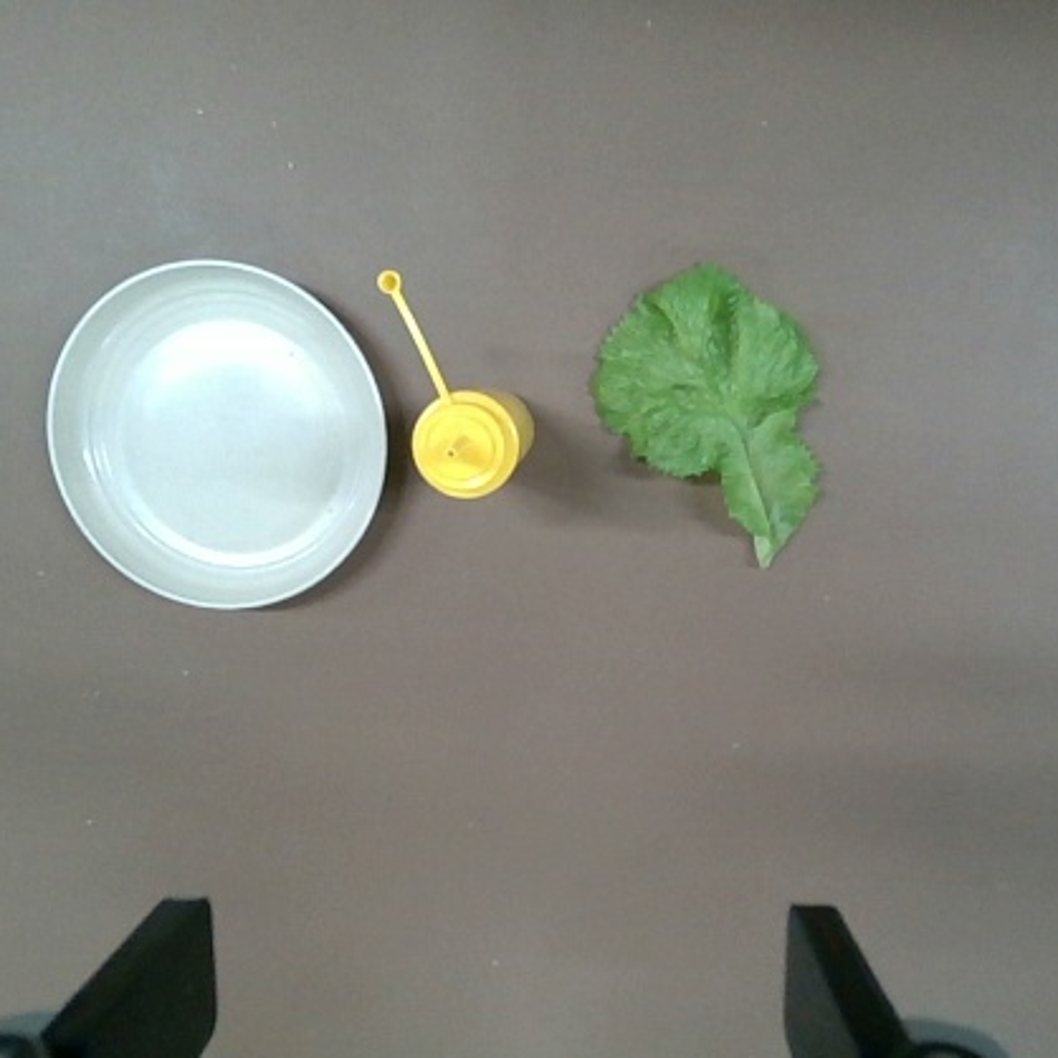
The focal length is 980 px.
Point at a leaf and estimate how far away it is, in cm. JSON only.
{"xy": [704, 378], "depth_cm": 55.0}
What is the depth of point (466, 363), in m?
0.57
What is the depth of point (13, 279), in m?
0.57
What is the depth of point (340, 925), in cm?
63.4
